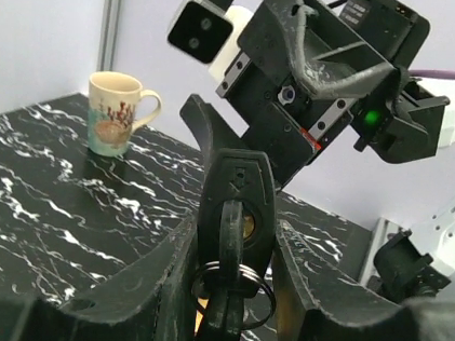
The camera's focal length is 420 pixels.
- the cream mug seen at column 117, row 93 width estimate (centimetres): 13.0
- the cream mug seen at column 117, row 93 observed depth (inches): 28.7
